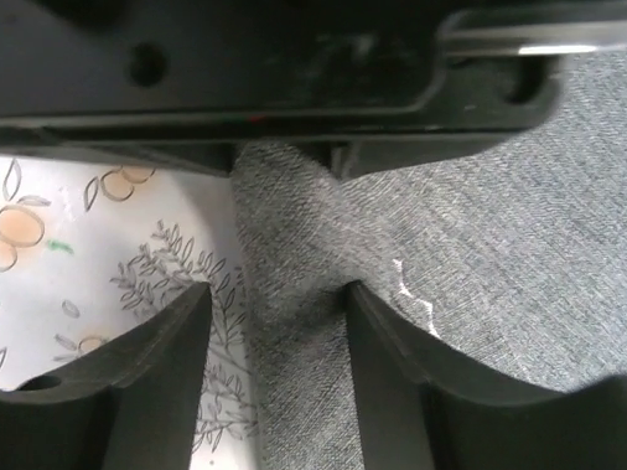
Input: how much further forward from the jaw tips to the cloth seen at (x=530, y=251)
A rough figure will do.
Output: 3 centimeters.
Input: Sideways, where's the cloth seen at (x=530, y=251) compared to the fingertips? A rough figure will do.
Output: Estimate: 9 centimeters right.
